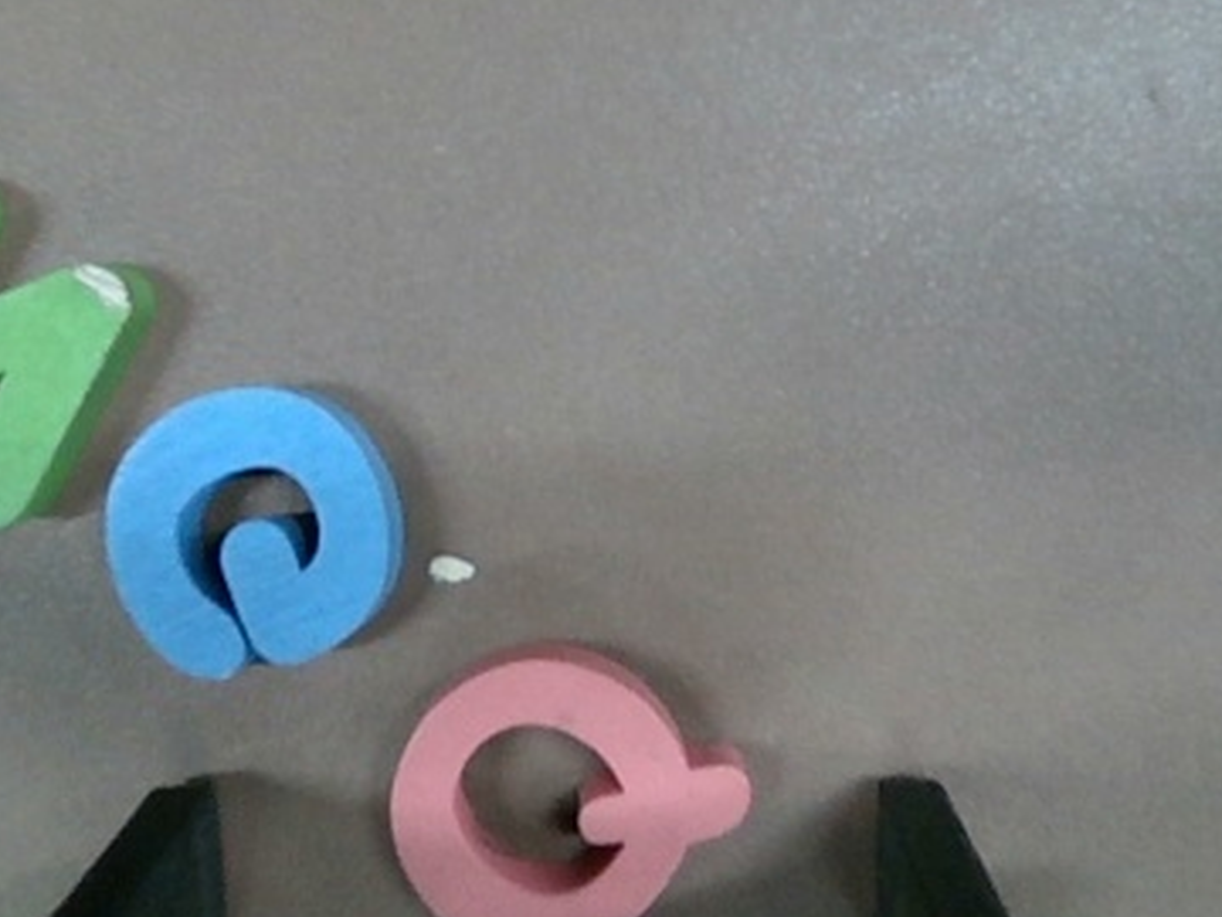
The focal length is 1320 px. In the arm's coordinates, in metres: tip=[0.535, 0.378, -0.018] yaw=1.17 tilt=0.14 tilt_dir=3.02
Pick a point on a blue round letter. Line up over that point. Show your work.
Blue round letter: at (242, 528)
Going straight down, the gripper lands at: (546, 820)
Offset right in the image ≈ -0.030 m
Offset up in the image ≈ 0.040 m
Image right, in the arm's axes = (cos(yaw), sin(yaw)) = (cos(1.17), sin(1.17)) = (0.390, 0.921)
Image up, in the arm's axes = (-sin(yaw), cos(yaw)) = (-0.921, 0.390)
Move = offset right · image right + offset up · image up = -0.030 · (0.390, 0.921) + 0.040 · (-0.921, 0.390) = (-0.049, -0.012) m
New position = tip + move = (0.535, 0.378) + (-0.049, -0.012) = (0.486, 0.366) m
Length of the move = √((-0.049)² + (-0.012)²) = 0.050 m
Already lined up (within 0.02 m)? 0.050 ≥ 0.02, so no
